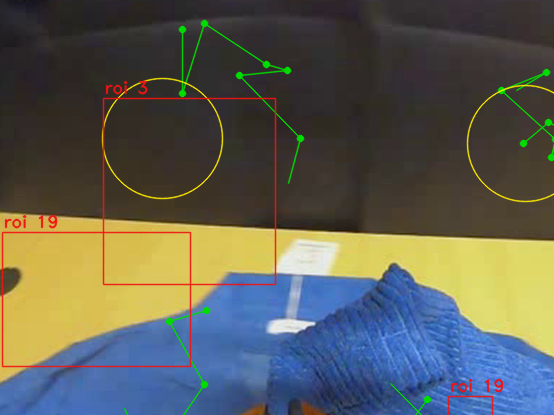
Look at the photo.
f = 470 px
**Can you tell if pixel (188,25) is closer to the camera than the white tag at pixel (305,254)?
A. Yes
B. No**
A

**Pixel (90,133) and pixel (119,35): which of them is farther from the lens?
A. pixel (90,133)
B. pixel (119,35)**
A

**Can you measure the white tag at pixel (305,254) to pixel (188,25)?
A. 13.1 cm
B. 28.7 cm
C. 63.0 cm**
B

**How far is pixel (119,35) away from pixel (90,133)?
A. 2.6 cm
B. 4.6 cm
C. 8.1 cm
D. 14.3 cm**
D

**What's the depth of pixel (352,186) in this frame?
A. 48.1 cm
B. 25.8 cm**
A

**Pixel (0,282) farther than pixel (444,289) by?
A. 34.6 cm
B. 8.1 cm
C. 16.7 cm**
B

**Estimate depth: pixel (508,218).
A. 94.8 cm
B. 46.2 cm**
B

